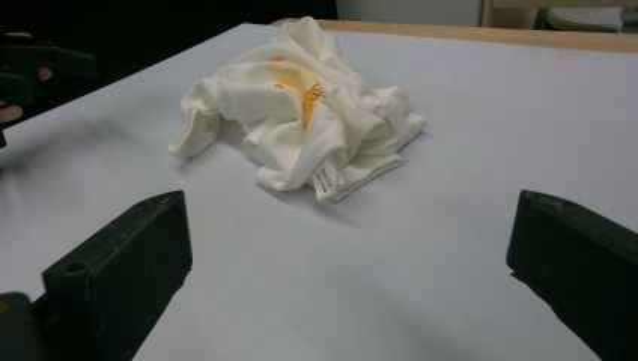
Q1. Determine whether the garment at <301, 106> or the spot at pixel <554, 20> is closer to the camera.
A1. The garment at <301, 106> sits closer.

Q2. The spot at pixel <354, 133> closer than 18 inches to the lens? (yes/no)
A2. Yes.

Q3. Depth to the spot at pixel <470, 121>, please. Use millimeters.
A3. Somewhere near 251 millimeters.

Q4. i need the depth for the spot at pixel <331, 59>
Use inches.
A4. Approximately 10.5 inches.

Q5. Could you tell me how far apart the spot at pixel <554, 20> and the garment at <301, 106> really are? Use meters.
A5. Close to 1.846 meters.

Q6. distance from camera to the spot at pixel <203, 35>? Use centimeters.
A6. The spot at pixel <203, 35> sits about 106.6 centimeters away.

